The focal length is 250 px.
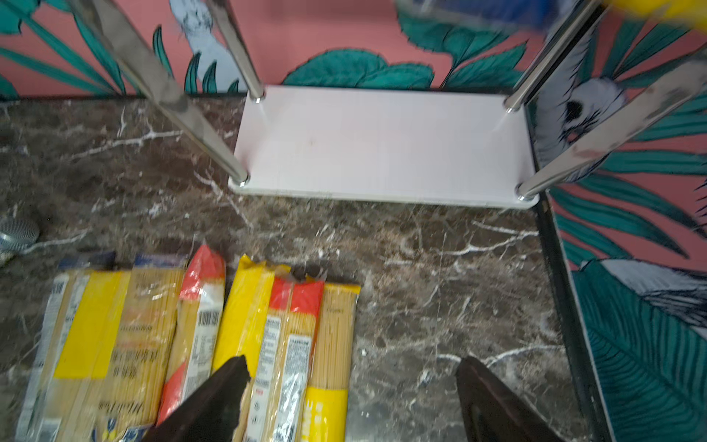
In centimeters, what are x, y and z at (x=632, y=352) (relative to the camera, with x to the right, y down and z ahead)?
(41.2, 16.8, 36.1)

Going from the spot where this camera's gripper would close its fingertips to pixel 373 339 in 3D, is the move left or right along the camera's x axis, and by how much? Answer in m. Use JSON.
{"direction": "right", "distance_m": 0.038}

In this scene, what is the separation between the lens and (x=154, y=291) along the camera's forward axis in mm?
365

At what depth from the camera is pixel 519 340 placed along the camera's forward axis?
0.391 m

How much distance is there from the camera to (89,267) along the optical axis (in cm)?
40.6

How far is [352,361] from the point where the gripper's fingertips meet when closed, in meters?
0.328

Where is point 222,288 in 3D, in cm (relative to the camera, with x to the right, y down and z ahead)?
(-20.2, 8.9, 39.0)

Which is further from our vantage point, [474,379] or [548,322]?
[548,322]

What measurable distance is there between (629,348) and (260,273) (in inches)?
22.44

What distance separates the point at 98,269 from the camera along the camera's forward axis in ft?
1.350

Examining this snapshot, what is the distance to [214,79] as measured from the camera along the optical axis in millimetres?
544

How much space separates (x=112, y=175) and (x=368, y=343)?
1.880ft

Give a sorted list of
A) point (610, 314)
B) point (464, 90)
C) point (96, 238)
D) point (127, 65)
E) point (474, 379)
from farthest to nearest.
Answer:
1. point (464, 90)
2. point (96, 238)
3. point (610, 314)
4. point (127, 65)
5. point (474, 379)

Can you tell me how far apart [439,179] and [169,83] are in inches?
14.32

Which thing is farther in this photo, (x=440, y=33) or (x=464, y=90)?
(x=464, y=90)

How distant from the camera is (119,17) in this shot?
18.5 cm

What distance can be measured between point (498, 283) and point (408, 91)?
1.419 ft

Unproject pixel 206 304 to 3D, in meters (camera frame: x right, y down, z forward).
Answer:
(-0.214, 0.104, 0.367)

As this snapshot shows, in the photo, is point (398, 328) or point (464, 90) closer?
point (398, 328)

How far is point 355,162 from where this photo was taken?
1.355 ft

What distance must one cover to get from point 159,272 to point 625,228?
70.4 centimetres

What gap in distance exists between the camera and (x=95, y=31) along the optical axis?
0.178 metres

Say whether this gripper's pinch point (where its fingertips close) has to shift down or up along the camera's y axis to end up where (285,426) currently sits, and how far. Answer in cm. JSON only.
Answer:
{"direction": "down", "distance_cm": 19.5}

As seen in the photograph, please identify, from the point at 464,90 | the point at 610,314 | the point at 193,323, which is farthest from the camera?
the point at 464,90

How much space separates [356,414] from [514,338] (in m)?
0.269

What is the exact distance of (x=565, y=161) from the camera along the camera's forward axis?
312 millimetres

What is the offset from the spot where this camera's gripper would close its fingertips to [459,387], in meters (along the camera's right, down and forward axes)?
(0.040, 0.002, -0.006)
